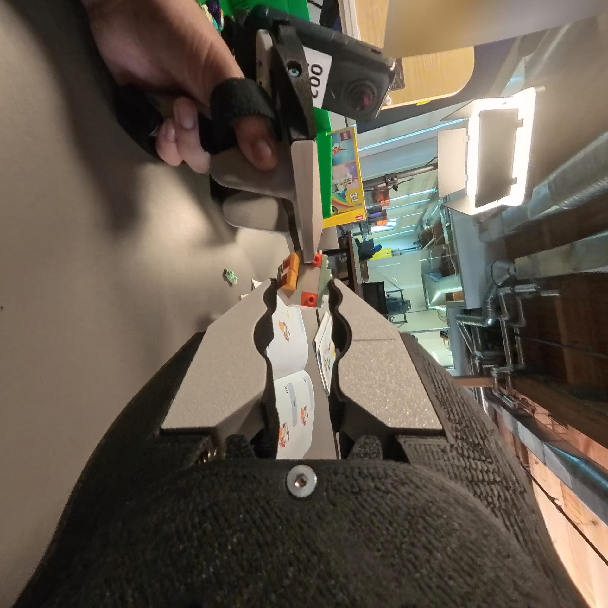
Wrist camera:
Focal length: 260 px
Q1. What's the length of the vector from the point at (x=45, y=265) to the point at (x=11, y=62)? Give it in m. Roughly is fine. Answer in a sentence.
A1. That's roughly 0.09 meters.

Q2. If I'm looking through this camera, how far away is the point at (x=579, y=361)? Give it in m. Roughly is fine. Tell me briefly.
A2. Estimated at 3.30 meters.

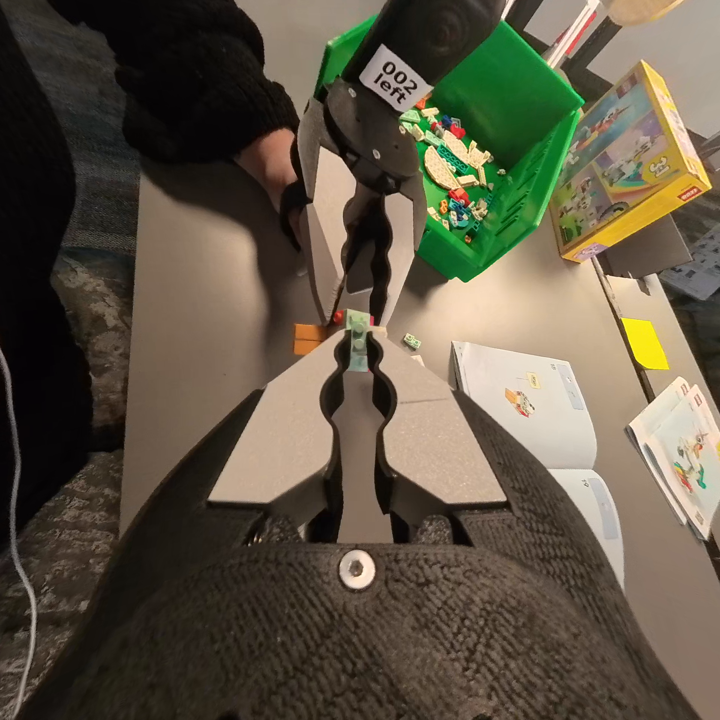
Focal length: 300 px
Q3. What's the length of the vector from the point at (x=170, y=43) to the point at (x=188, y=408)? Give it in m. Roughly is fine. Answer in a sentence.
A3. That's roughly 0.27 meters.

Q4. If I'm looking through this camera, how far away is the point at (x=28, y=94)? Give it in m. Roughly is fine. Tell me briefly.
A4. Estimated at 0.17 meters.

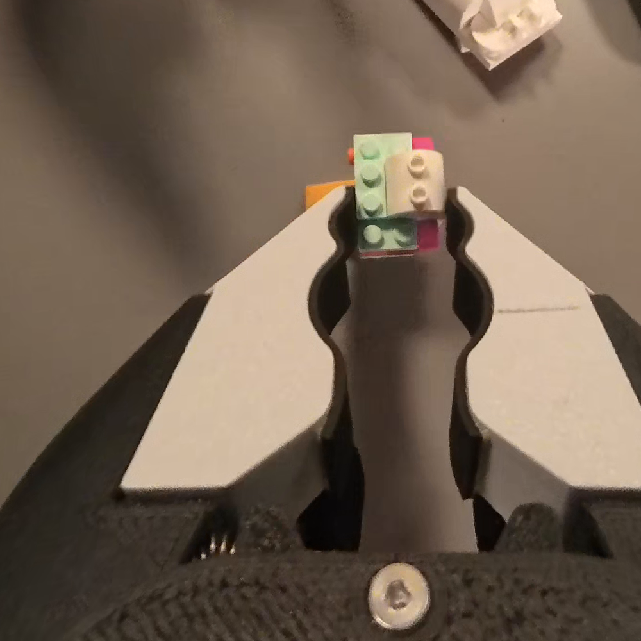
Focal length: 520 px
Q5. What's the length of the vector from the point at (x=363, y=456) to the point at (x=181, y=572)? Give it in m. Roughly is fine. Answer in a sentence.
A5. That's roughly 0.11 meters.

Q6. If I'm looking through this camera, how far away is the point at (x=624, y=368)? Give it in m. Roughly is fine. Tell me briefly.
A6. Estimated at 0.07 meters.

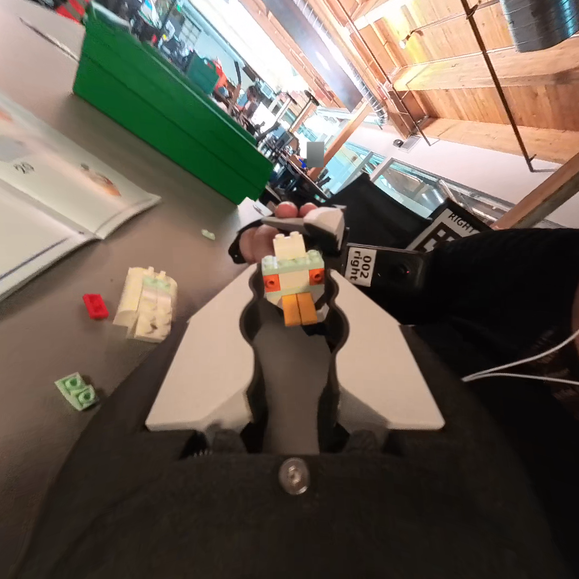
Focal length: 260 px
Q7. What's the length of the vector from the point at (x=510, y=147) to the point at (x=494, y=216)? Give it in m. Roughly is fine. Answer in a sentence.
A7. That's roughly 1.07 meters.

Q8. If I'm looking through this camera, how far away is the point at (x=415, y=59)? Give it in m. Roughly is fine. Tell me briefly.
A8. Estimated at 4.60 meters.

